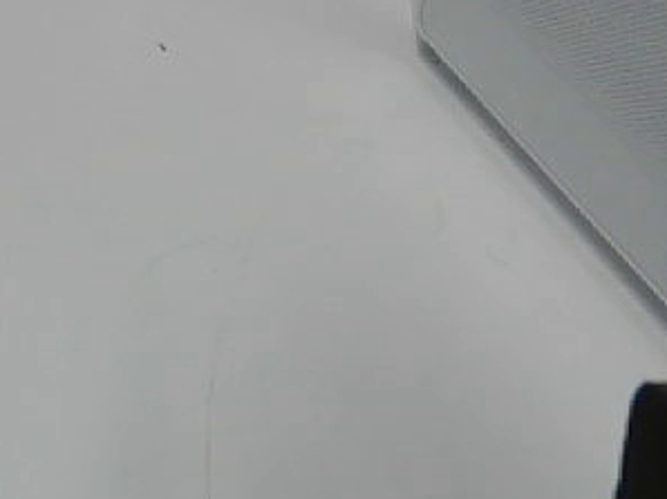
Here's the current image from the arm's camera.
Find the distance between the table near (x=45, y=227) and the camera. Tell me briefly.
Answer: The depth of the table near (x=45, y=227) is 46.7 centimetres.
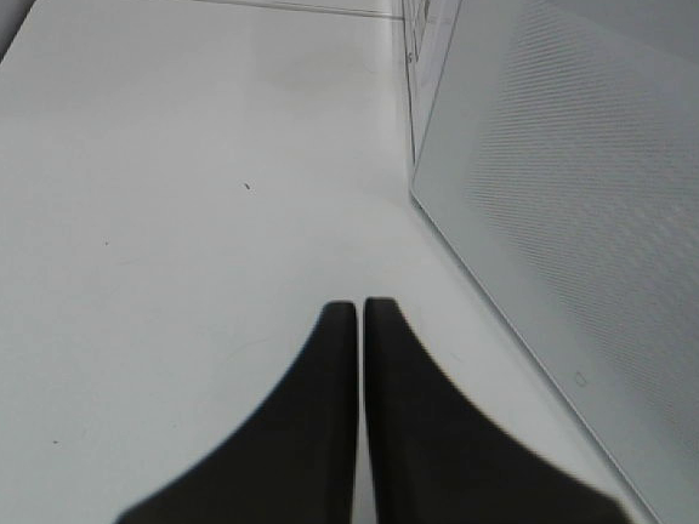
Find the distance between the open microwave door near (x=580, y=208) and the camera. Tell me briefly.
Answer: The depth of the open microwave door near (x=580, y=208) is 29.0 centimetres.
